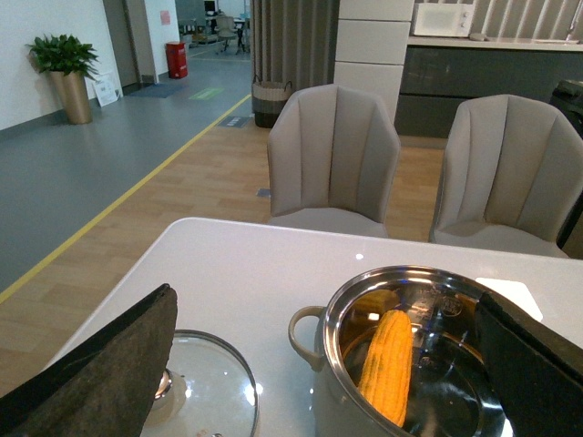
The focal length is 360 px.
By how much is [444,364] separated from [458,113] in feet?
3.588

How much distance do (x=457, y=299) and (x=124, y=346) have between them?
441mm

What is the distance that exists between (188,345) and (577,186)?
1337 mm

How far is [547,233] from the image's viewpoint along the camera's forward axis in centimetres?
130.8

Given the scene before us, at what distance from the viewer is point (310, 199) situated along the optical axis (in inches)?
58.84

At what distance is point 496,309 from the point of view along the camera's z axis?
0.296 feet

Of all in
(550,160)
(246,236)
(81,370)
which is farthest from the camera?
(550,160)

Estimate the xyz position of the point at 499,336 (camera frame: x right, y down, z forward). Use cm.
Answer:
(5.1, 2.7, 8.8)

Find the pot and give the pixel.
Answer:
(314,338)

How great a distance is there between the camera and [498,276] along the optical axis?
69.0 centimetres

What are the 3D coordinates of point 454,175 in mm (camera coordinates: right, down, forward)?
(570, -169, 1268)

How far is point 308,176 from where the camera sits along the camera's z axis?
1449mm

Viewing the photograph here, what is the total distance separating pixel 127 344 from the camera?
0.075 metres

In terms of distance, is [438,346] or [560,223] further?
[560,223]

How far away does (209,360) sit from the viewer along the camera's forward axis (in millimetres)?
515

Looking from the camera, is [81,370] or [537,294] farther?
[537,294]

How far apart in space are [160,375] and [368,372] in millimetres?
339

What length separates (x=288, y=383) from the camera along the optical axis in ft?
1.595
